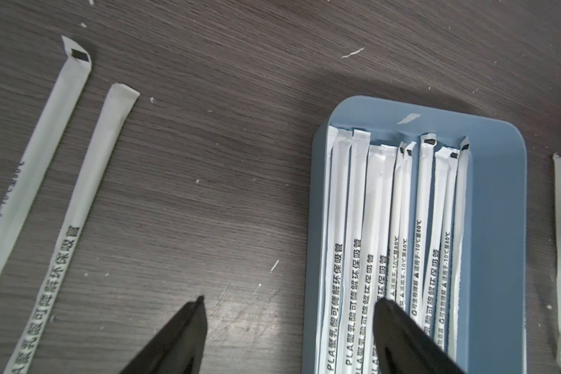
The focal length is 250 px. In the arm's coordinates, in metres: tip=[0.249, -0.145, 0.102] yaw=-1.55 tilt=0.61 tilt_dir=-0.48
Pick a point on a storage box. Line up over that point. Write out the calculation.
Storage box: pixel (490, 335)
Going straight down, the gripper lands at: (244, 259)
Offset right in the image ~ 0.220 m
Offset up in the image ~ -0.079 m
Image right, in the arm's axes = (cos(yaw), sin(yaw)) = (cos(-1.55), sin(-1.55)) = (0.021, -1.000)
Image up, in the arm's axes = (-sin(yaw), cos(yaw)) = (1.000, 0.021)
Move = offset right * image right + offset up * image up = 0.220 * (0.021, -1.000) + (-0.079) * (1.000, 0.021) = (-0.074, -0.222) m
New position = tip + move = (0.249, -0.145) + (-0.074, -0.222) = (0.175, -0.367) m
Length of the move = sqrt((-0.074)**2 + (-0.222)**2) = 0.234 m
Lined up to begin with (within 0.02 m)? 0.234 >= 0.02, so no
